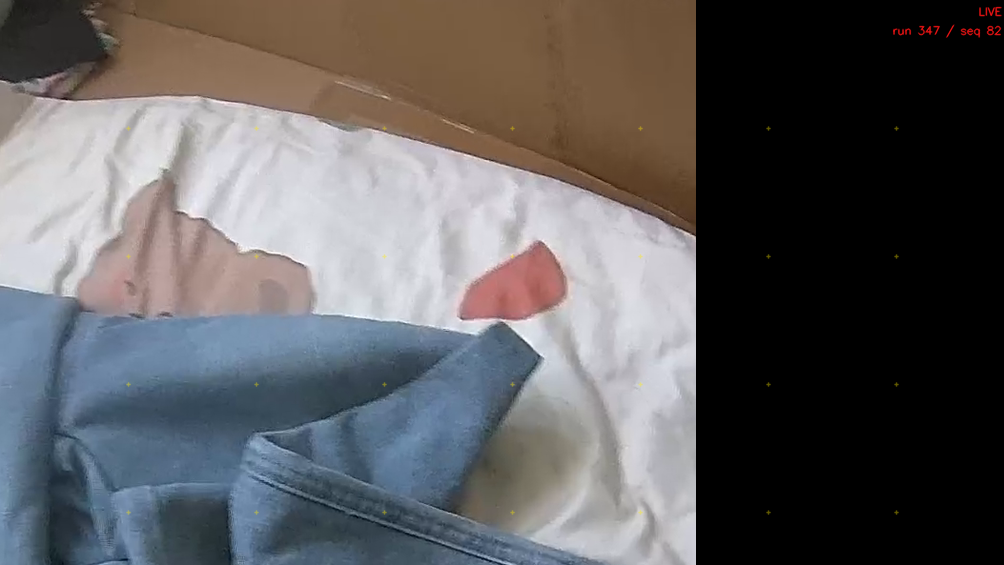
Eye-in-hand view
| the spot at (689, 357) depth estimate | 410 mm |
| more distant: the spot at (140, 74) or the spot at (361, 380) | The spot at (140, 74) |
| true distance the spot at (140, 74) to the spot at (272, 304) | 328 mm |
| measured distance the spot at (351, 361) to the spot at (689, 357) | 217 mm |
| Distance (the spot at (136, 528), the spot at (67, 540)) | 102 mm |
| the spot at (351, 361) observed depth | 383 mm |
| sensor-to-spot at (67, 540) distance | 370 mm |
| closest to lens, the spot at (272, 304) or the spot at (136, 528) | The spot at (136, 528) |
